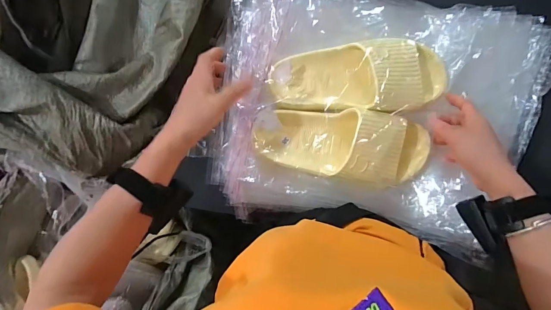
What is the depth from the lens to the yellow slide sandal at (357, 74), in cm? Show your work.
Edges: (268, 74), (447, 74)
Physical span parallel to the image plane: about 25.0 cm
Span in the image = 447 - 268 = 179 px
Focal length: about 340 px
Distance = focal length * physical span / span in the image = 340 * 25.0 / 179 = 47.5 cm
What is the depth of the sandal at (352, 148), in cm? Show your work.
Edges: (254, 127), (427, 159)
Physical span parallel to the image plane: about 24.8 cm
Span in the image = sqrt((427 - 254)^2 + (159 - 127)^2) = 176 px
Distance = focal length * physical span / span in the image = 340 * 24.8 / 176 = 47.9 cm
